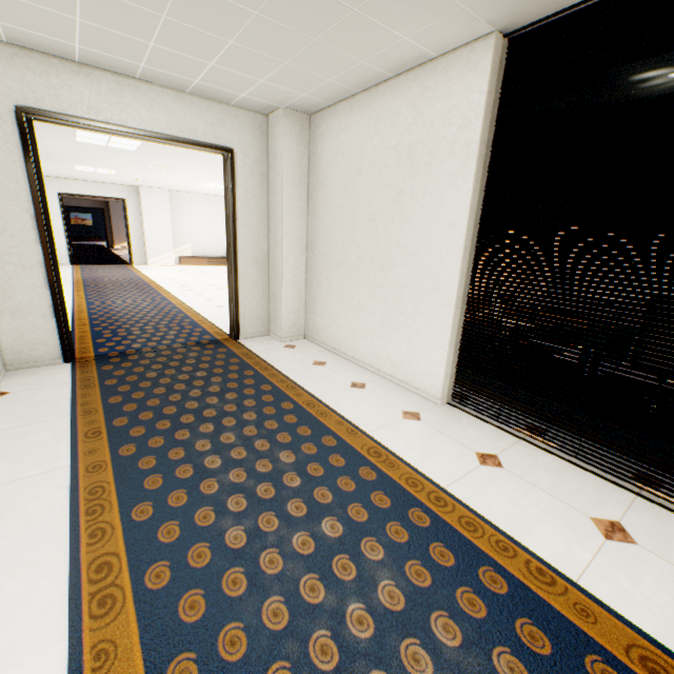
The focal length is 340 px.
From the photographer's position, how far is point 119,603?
55.2 inches

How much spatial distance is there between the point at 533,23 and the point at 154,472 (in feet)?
13.0

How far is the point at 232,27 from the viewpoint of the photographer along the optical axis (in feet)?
8.43

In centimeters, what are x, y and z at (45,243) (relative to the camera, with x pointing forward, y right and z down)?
(344, -297, -95)

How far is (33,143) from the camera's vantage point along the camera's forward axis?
327 cm

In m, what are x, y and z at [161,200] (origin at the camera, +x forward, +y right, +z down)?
(13.41, -6.98, -5.43)

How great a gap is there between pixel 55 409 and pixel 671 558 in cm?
431

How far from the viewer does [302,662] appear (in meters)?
1.24

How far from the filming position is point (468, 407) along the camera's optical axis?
3.23m

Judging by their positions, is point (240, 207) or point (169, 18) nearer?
point (169, 18)

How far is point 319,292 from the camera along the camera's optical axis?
15.4ft

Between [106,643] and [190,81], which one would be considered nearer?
[106,643]

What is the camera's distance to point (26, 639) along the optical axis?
1.27m

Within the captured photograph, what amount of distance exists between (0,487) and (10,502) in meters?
0.20

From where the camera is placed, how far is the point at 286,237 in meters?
4.59

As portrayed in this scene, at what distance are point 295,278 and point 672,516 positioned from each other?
4287mm

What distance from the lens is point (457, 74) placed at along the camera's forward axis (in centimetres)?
271

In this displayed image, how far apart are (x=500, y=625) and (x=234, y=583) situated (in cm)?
115

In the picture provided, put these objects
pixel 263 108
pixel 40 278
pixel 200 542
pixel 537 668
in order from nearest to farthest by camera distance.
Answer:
pixel 537 668 < pixel 200 542 < pixel 40 278 < pixel 263 108

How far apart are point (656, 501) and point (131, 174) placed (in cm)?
1287

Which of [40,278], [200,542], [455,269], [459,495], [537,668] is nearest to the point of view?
[537,668]

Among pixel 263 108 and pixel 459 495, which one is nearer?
pixel 459 495

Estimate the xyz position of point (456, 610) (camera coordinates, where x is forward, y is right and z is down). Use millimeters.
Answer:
(1447, 513, 1174)
